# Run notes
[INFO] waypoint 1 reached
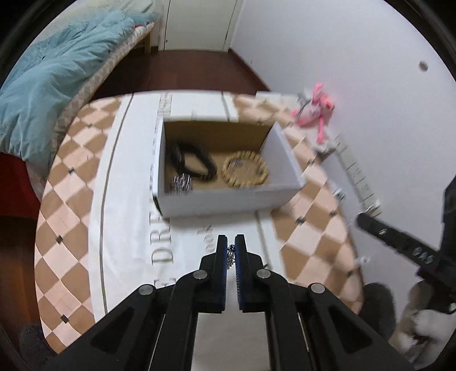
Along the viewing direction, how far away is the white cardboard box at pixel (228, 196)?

19.3 centimeters

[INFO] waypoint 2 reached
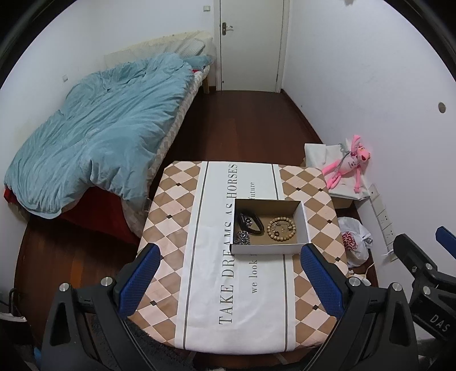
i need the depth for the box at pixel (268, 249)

37.3 centimeters

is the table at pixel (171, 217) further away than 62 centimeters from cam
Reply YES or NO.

NO

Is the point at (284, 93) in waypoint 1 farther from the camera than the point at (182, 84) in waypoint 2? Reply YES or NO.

YES

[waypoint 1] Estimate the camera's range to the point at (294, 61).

88.1 centimeters

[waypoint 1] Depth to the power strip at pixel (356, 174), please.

67.7 centimeters

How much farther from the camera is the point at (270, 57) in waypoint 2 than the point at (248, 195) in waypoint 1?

157.1 centimeters

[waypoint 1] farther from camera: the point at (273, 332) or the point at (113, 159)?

the point at (113, 159)

